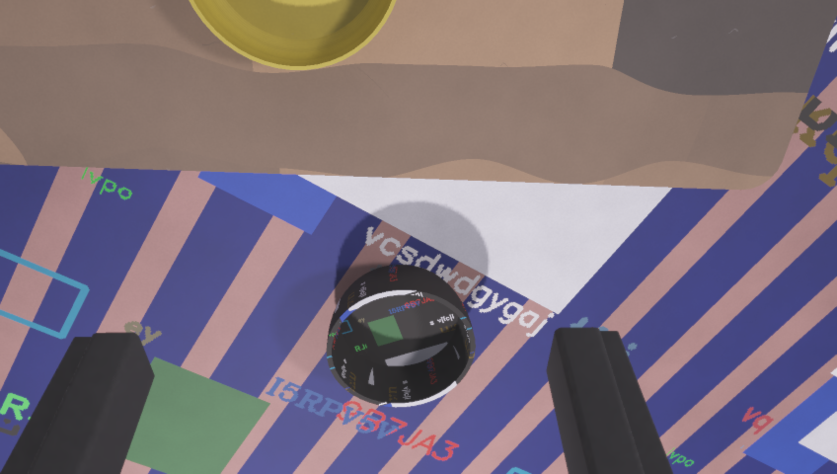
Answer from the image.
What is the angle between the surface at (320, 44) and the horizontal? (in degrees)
approx. 52°
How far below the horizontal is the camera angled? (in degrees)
approx. 60°
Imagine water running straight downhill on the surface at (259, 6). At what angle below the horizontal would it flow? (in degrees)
approx. 0°
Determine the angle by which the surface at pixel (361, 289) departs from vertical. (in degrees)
approx. 4°
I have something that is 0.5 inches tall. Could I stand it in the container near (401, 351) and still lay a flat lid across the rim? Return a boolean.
true
